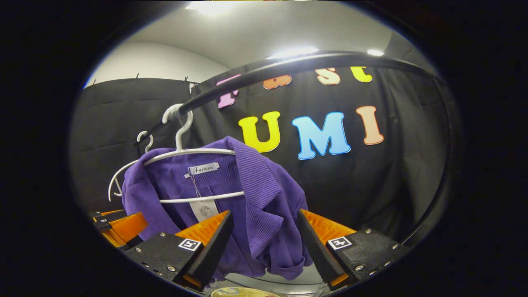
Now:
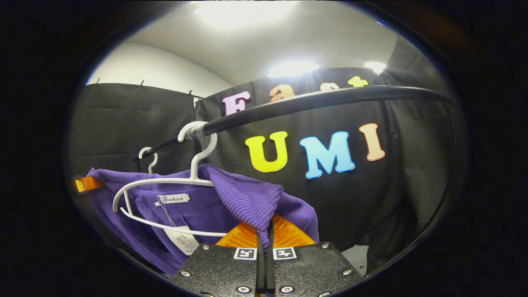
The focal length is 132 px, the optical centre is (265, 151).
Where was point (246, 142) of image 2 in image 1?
[240, 122]
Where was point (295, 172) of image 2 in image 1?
[288, 153]
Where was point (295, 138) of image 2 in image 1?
[288, 118]
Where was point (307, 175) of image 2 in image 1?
[300, 157]
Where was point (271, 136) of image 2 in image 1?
[264, 116]
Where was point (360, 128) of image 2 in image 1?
[357, 110]
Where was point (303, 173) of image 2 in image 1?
[296, 154]
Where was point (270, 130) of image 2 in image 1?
[263, 110]
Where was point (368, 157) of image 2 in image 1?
[366, 141]
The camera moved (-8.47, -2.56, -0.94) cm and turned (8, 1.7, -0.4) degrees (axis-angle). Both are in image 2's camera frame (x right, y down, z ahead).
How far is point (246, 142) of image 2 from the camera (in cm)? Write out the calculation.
Same point in image 1: (240, 122)
Lens distortion: small
Corrected for the turn = (240, 122) rotated by (-8, -1.7, 0.4) degrees = (237, 141)
Disparity in x = 237 − 246 = -9 px, too small to triangulate
Estimated depth ≈ 104.7 cm
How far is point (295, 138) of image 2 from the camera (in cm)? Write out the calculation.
Same point in image 1: (288, 118)
Lens distortion: too large to triangulate
Estimated depth ≈ 93.7 cm
